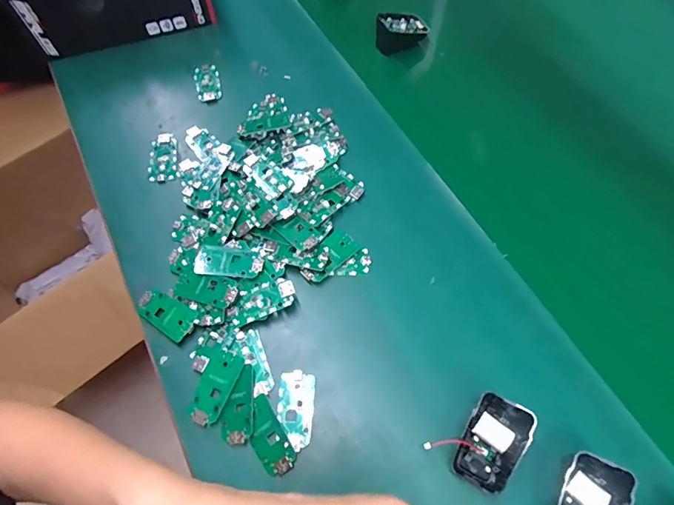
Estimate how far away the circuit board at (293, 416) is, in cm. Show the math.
Edge pixels: (302, 371), (294, 451)
Real size: about 7.0 cm
Apparent size = sqrt((302 - 294)^2 + (451 - 371)^2) = 80 px
Focal length: about 420 px
Distance from the camera = focal length * real size / apparent size = 420 * 7.0 / 80 = 36.8 cm
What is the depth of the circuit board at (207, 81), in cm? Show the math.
Edge pixels: (203, 64), (212, 102)
Real size: about 5.0 cm
Apparent size = sqrt((212 - 203)^2 + (102 - 64)^2) = 39 px
Distance from the camera = focal length * real size / apparent size = 420 * 5.0 / 39 = 53.8 cm
